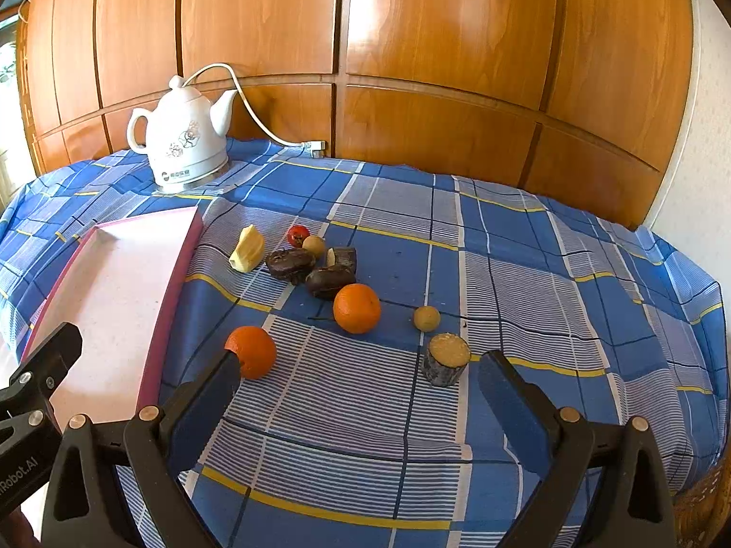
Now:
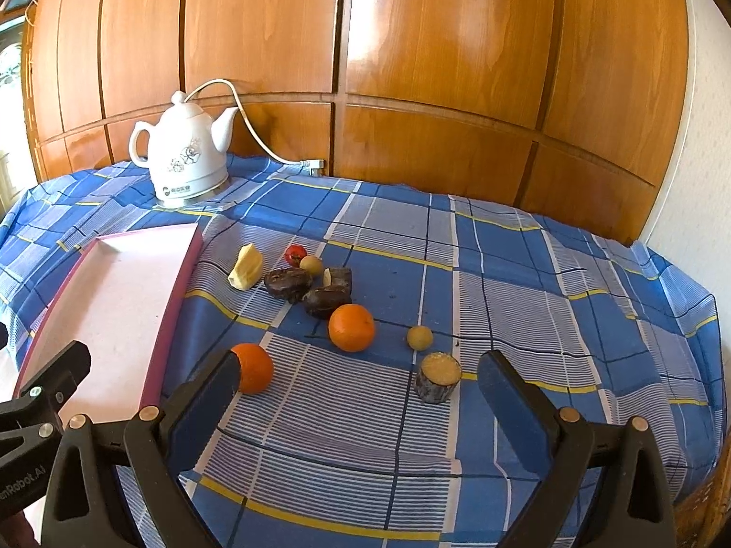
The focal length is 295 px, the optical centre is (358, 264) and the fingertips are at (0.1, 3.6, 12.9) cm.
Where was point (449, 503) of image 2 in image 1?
[459, 491]
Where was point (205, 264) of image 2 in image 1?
[205, 247]
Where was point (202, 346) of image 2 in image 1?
[203, 331]
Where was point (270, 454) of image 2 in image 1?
[274, 442]
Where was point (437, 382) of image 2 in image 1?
[446, 364]
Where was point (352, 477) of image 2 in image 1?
[359, 464]
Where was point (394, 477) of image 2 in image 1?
[403, 463]
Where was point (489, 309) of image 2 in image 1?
[496, 291]
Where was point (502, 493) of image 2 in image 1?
[513, 480]
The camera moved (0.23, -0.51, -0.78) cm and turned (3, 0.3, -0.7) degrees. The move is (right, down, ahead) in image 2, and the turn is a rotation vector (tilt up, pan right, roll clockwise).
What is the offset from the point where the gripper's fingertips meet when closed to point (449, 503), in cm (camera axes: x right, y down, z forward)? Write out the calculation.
Same point in image 1: (459, 491)
Lens distortion: too large to triangulate
Estimated depth ≈ 13.6 cm
Right of the camera ≈ 5.9 cm
Down from the camera ≈ 15.4 cm
Offset = (right, down, depth) - fingertips = (5.9, 15.4, 13.6) - (0.1, 3.6, 12.9) = (5.8, 11.8, 0.7) cm
Would closing now pinch that exact spot? no
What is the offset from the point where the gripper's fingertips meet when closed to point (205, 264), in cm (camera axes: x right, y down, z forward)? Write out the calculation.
Same point in image 1: (205, 247)
Lens distortion: too large to triangulate
Estimated depth ≈ 30.1 cm
Right of the camera ≈ -17.3 cm
Down from the camera ≈ -0.1 cm
Offset = (right, down, depth) - fingertips = (-17.3, -0.1, 30.1) - (0.1, 3.6, 12.9) = (-17.4, -3.7, 17.2) cm
Would closing now pinch that exact spot? no
